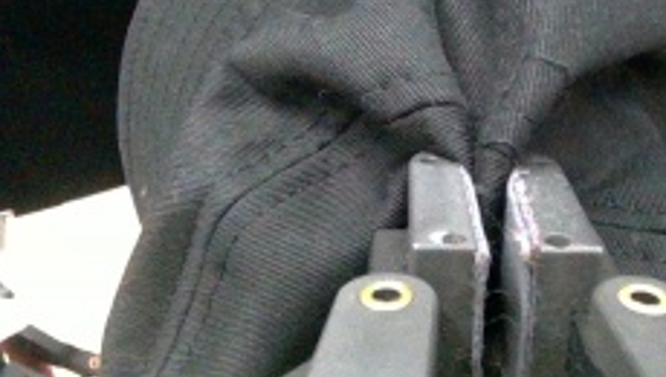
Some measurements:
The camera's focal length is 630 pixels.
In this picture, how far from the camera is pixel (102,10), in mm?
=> About 1145 mm.
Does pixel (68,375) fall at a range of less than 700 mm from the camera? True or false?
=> True
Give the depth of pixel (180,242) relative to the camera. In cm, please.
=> That's 11.7 cm.
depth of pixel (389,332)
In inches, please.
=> The depth is 2.7 in.
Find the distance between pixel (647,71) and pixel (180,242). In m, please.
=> Roughly 0.100 m in a straight line.
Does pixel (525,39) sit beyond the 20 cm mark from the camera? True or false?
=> False
